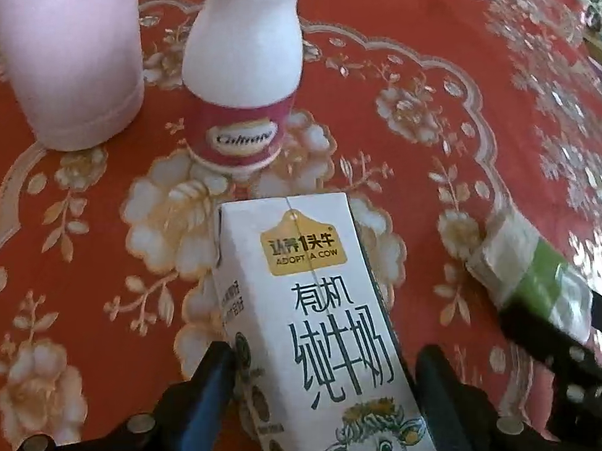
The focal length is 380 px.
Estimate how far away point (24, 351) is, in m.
0.114
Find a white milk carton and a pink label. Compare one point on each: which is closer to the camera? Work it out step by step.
White milk carton: pixel (330, 350), depth ≈ 10.7 cm
Pink label: pixel (239, 135), depth ≈ 14.4 cm
Comparison: 10.7 < 14.4
Answer: white milk carton
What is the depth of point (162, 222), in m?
0.153
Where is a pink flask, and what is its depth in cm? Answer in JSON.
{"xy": [61, 18], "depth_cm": 9.0}
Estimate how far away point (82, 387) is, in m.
0.118
